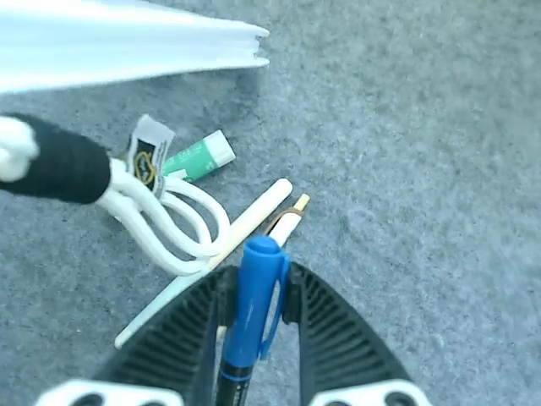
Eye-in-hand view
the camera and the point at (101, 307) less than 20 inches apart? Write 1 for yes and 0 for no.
1
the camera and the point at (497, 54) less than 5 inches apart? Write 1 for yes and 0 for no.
0
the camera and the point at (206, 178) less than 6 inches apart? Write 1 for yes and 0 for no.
0
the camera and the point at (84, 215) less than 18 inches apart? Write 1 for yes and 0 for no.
1
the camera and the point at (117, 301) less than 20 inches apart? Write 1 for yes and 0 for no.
1
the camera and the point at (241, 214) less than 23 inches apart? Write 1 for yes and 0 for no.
1
